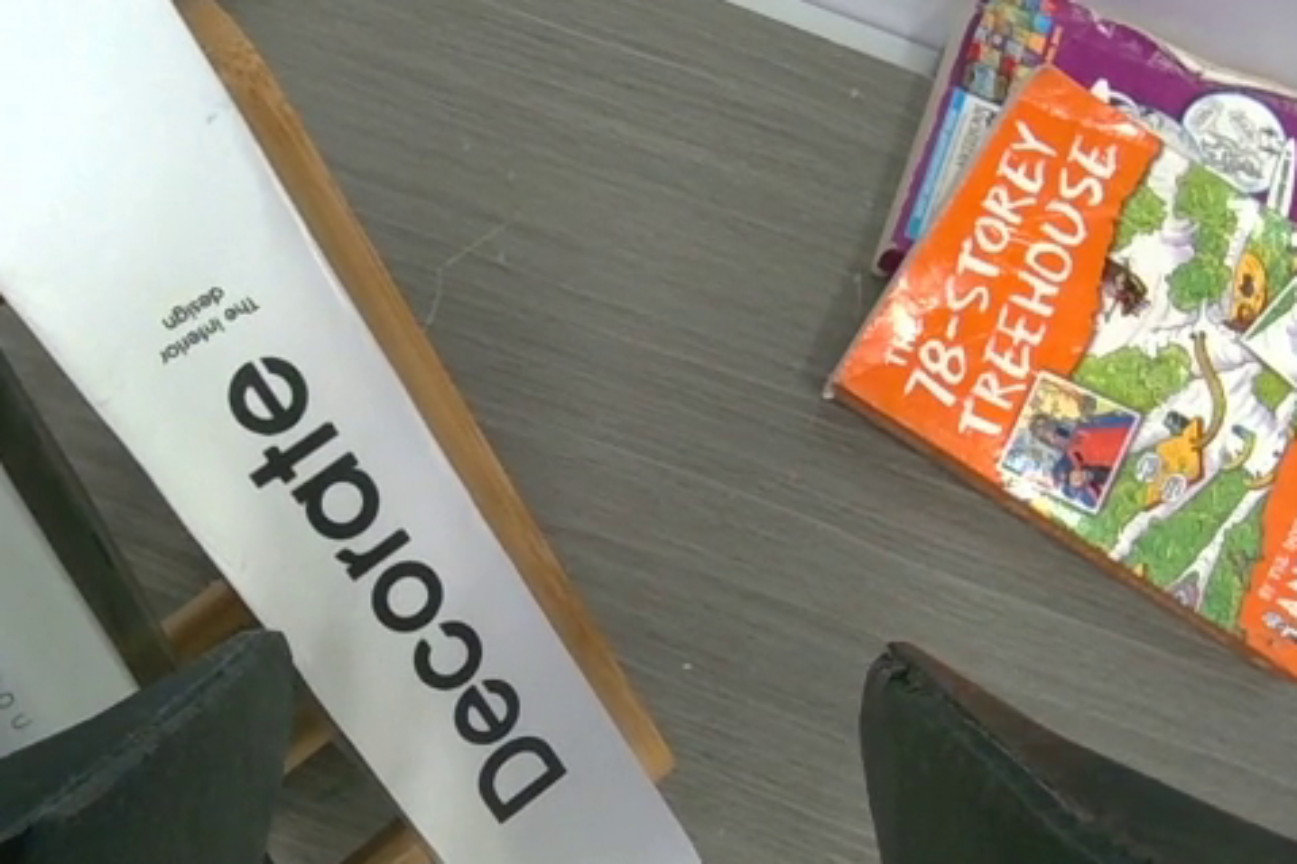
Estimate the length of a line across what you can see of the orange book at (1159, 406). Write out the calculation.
Actual size ≈ 13.1 cm
Edge pixels: (1073, 542), (1279, 218)
Apparent size = √((1279 − 1073)² + (542 − 218)²) = 384 px
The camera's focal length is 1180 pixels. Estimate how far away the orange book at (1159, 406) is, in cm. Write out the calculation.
Depth = focal length × actual size ÷ apparent size = 1180 × 13.1 ÷ 384 = 40.3 cm
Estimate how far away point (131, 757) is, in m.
0.10
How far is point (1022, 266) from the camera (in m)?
0.40
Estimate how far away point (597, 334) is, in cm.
43.7
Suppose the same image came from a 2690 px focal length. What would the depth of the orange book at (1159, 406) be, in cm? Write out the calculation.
Depth = focal length × actual size ÷ apparent size = 2690 × 13.1 ÷ 384 = 91.8 cm
